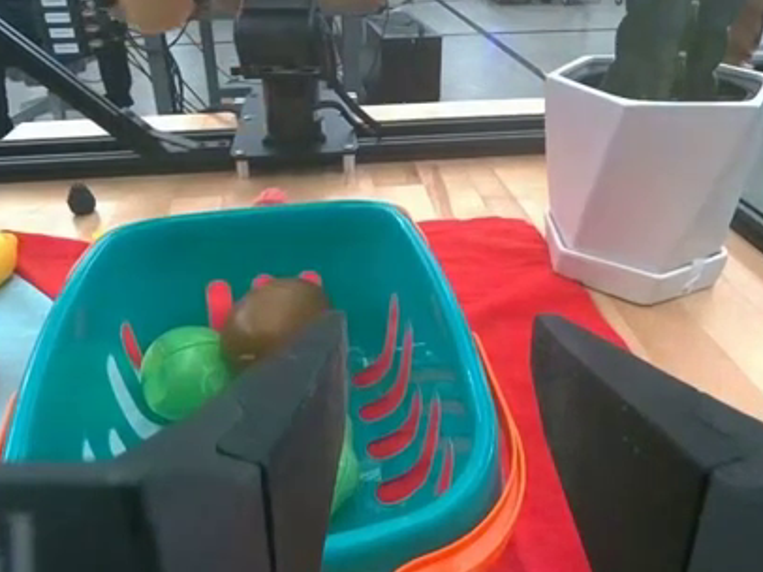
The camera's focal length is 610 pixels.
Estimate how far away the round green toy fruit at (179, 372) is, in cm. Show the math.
Physical size ~ 4.2 cm
Edge pixels: (144, 383), (222, 360)
Size in pixels = sqrt((222 - 144)**2 + (383 - 360)**2) = 81 px
Distance = focal length * physical size / size in pixels = 610 * 4.2 / 81 = 31.6 cm
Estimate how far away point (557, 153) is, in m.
0.43
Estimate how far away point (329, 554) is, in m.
0.17
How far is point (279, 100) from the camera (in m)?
0.60
